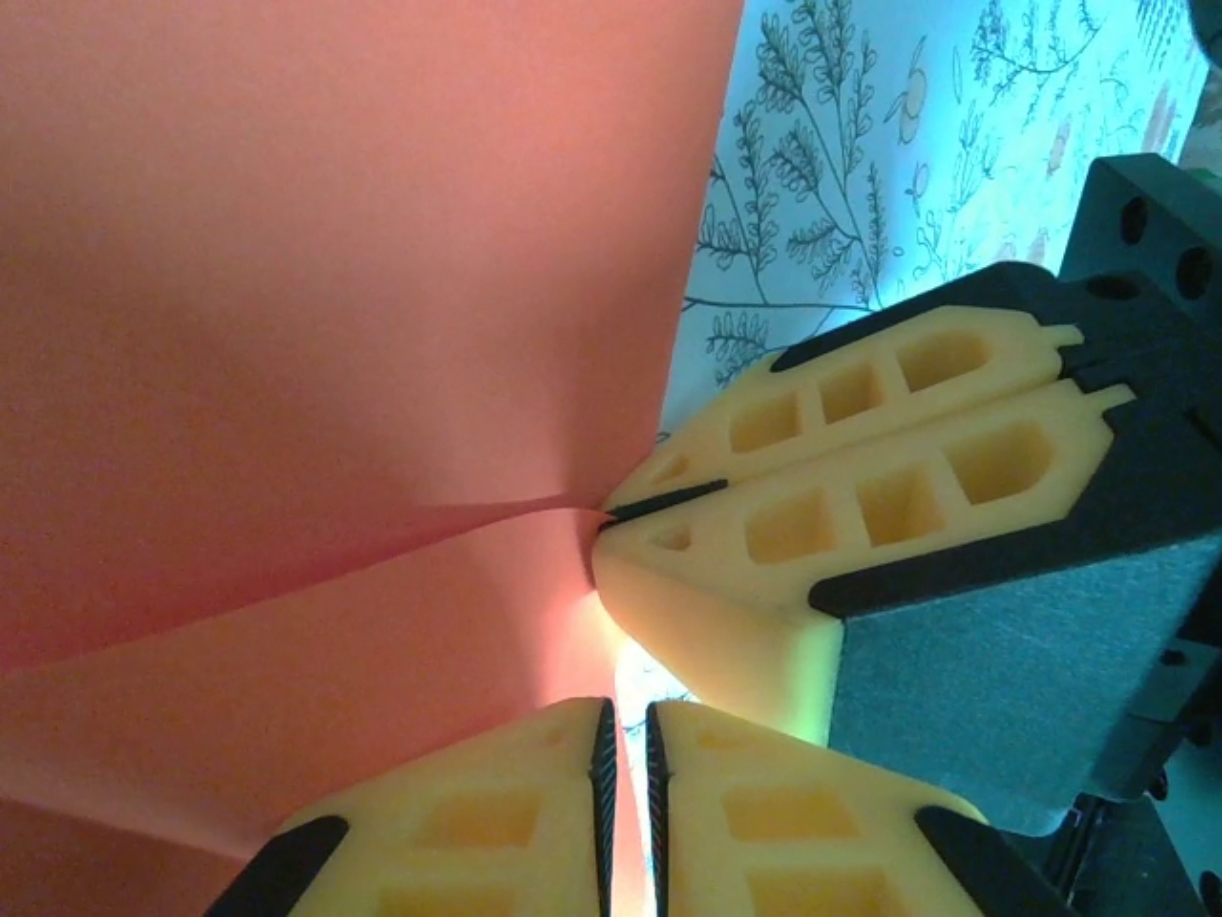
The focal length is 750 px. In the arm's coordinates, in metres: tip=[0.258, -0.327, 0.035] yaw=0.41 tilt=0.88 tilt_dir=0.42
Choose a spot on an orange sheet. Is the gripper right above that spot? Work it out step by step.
Orange sheet: pixel (346, 258)
Going straight down, the gripper lands at: (529, 669)
Error right in the picture ~ -0.018 m
Error up in the picture ~ 0.059 m
Picture right, in the arm's axes = (cos(yaw), sin(yaw)) = (cos(0.41), sin(0.41)) = (0.917, 0.399)
Picture up, in the arm's axes = (-sin(yaw), cos(yaw)) = (-0.399, 0.917)
Move = error right * picture right + error up * picture up = -0.018 * (0.917, 0.399) + 0.059 * (-0.399, 0.917) = (-0.040, 0.047) m
Goal = tip + move = (0.258, -0.327) + (-0.040, 0.047) = (0.218, -0.280) m
Length of the move = sqrt((-0.040)**2 + 0.047**2) = 0.062 m
Lined up (within 0.02 m)? 0.062 >= 0.02, so no
